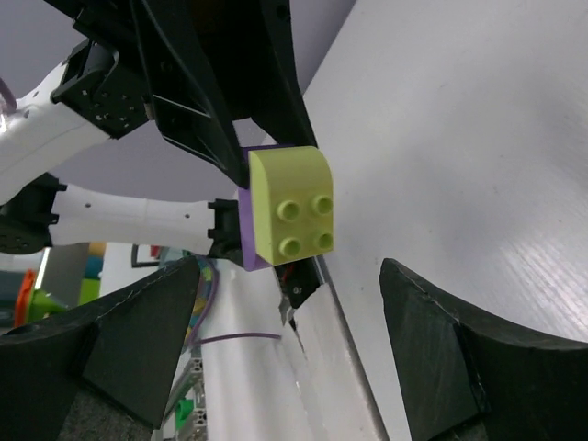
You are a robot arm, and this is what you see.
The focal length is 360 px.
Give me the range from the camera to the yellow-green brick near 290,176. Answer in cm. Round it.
approx. 15 cm

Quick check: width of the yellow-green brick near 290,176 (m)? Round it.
approx. 0.04 m

